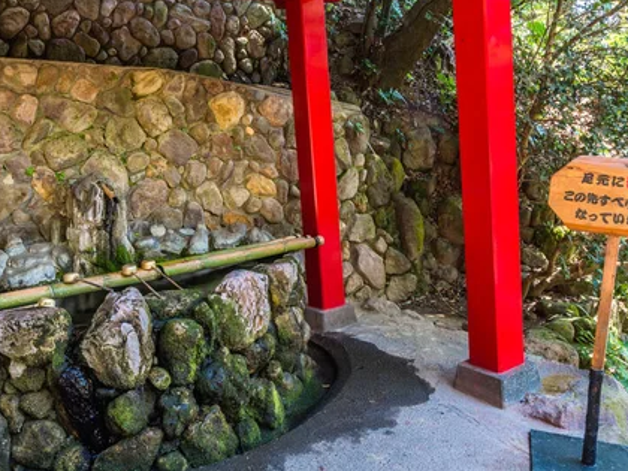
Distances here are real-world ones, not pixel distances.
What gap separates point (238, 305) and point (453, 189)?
3.29m

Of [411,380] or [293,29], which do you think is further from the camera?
[293,29]

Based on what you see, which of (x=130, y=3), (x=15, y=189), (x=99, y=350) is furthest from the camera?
(x=130, y=3)

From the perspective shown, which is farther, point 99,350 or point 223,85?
point 223,85

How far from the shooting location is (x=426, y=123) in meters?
6.15

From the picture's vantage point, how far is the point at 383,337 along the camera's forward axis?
4.59 m

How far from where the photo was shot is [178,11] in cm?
546

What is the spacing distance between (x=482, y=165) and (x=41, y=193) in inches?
124

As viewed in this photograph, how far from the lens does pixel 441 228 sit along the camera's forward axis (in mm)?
6012

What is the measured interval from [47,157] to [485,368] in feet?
11.1

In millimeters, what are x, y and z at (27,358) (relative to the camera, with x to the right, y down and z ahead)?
(-1442, 618, 2999)

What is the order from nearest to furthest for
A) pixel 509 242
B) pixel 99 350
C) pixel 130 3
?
pixel 99 350
pixel 509 242
pixel 130 3

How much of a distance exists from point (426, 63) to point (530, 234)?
2258 millimetres

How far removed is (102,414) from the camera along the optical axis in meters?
3.02

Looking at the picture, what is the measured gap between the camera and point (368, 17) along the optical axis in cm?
634

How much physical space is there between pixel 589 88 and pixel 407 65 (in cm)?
186

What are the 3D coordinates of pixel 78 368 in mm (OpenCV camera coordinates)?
(-1192, 673, 3030)

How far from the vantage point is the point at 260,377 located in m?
3.69

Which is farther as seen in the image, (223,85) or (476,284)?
(223,85)

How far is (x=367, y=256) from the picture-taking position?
5.61 metres

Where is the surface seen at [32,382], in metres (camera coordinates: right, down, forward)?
(-1.43, 0.74, 3.03)

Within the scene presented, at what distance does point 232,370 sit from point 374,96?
3.69m

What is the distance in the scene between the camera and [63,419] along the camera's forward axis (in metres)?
3.06
